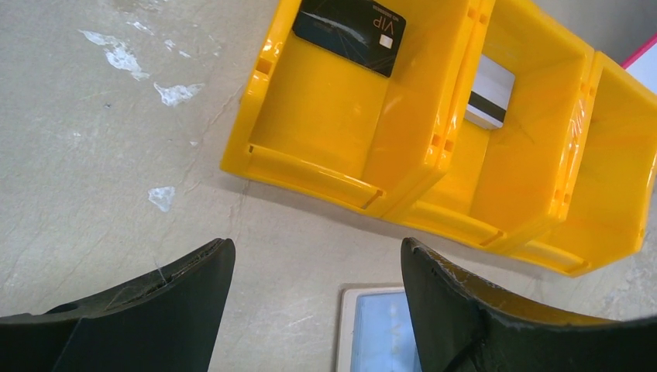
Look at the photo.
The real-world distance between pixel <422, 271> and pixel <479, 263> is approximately 0.248m.
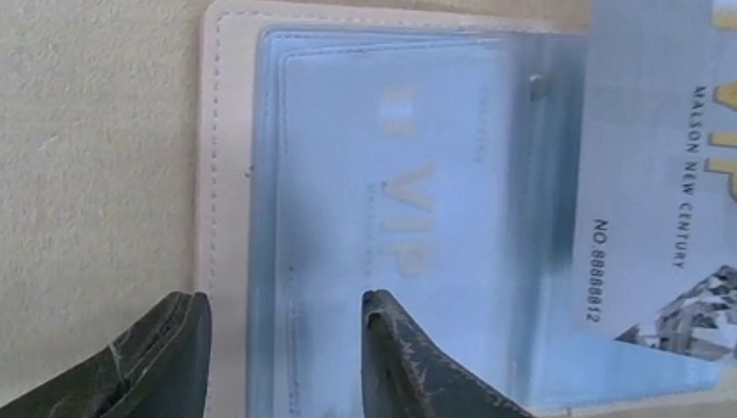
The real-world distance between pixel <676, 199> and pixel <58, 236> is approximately 0.129m.
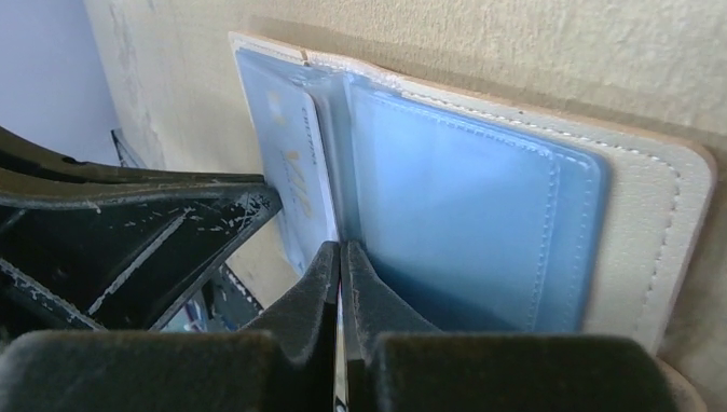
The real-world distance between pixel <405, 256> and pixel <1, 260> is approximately 0.129m.
